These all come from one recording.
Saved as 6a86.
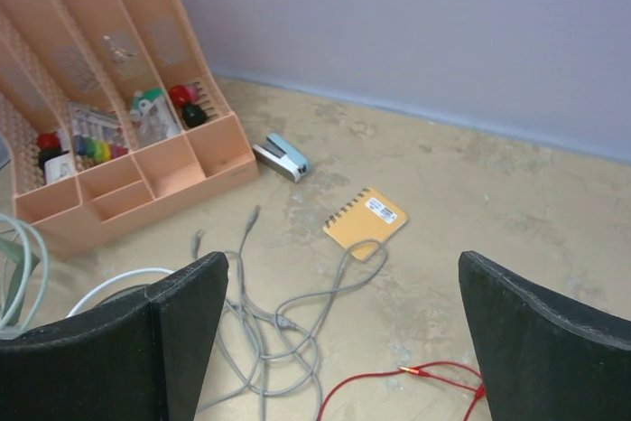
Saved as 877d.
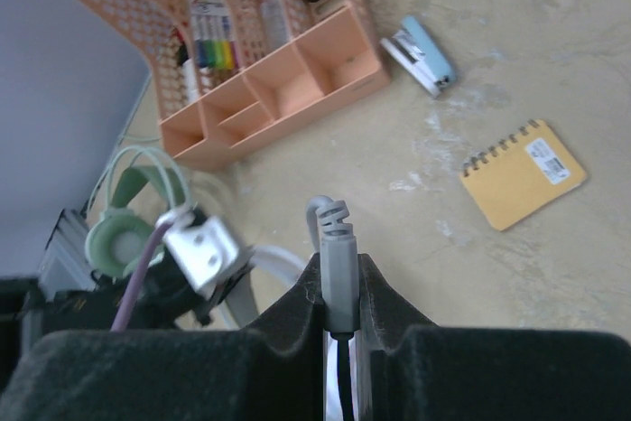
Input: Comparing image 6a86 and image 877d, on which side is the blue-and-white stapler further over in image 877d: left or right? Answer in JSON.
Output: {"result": "right"}
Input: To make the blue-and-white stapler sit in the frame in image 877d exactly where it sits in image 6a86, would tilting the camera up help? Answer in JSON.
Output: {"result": "yes"}
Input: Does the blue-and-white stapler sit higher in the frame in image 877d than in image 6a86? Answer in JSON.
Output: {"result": "yes"}
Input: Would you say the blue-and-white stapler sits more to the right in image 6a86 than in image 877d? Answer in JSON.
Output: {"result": "no"}
